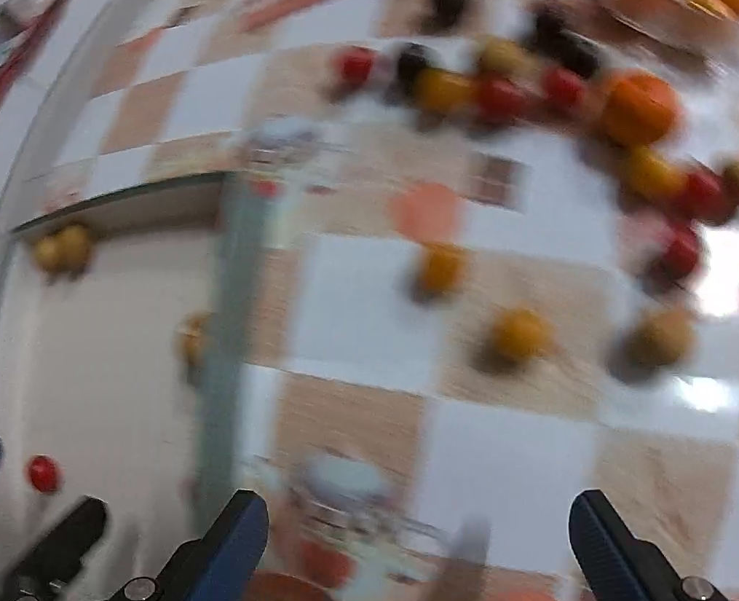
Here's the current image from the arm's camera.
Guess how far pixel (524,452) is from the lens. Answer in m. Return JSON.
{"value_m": 0.157}
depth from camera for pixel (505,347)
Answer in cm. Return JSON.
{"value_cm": 15.8}
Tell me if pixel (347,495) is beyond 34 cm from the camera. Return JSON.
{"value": false}
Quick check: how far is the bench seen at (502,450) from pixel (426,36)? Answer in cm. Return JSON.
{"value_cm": 22.2}
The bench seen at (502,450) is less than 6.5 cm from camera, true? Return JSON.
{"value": false}
